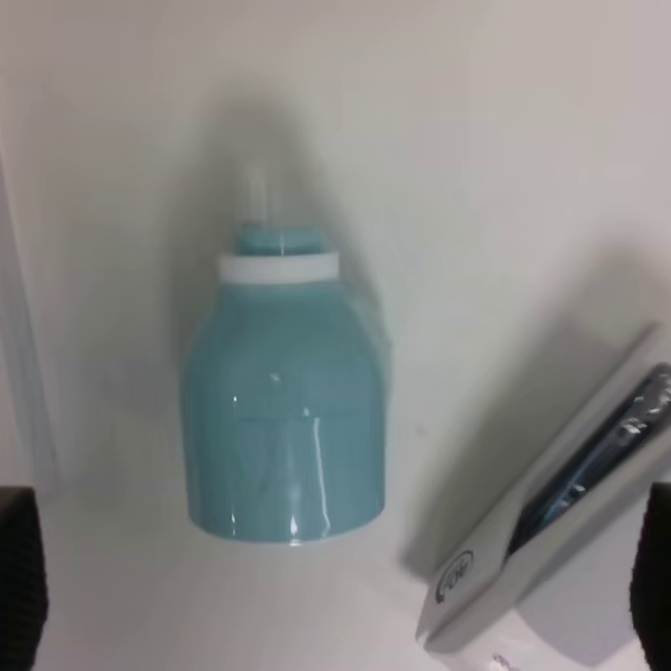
remaining stroke from fingertips to the pencil sharpener near (280,421):
4 inches.
fingertips to the stapler near (600,531):
6 inches.
the pencil sharpener near (280,421) horizontal side vs hand:
Left.
